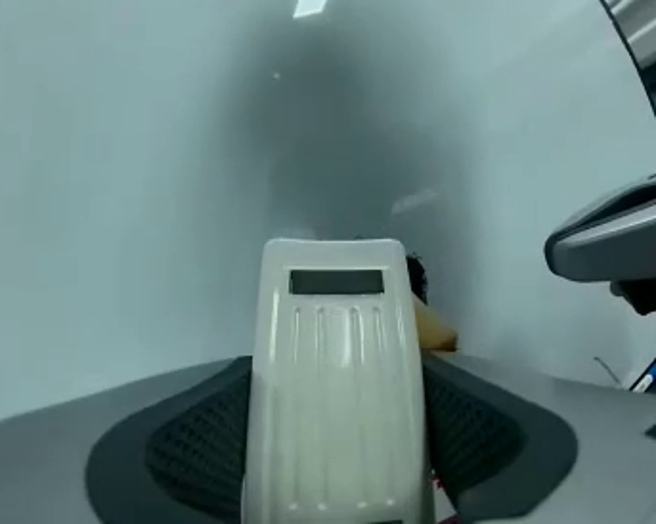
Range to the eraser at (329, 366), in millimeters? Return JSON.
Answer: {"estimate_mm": 86}
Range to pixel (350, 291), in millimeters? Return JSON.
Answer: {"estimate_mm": 100}
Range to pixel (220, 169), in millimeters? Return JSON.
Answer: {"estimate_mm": 271}
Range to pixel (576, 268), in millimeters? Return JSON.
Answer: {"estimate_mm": 134}
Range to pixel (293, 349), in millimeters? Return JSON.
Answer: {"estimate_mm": 89}
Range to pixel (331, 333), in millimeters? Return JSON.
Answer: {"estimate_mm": 90}
